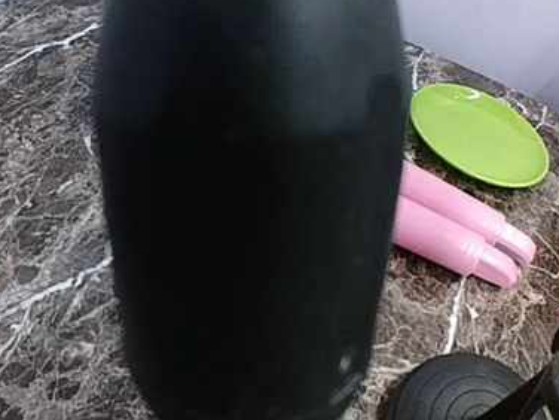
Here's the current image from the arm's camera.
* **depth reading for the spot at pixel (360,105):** 45 millimetres.
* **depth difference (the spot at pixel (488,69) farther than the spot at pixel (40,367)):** 391 millimetres.
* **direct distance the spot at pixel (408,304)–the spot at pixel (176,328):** 305 millimetres.
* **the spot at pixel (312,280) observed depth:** 51 millimetres.
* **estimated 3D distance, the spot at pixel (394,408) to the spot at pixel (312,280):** 253 millimetres.
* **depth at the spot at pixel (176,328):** 52 millimetres.
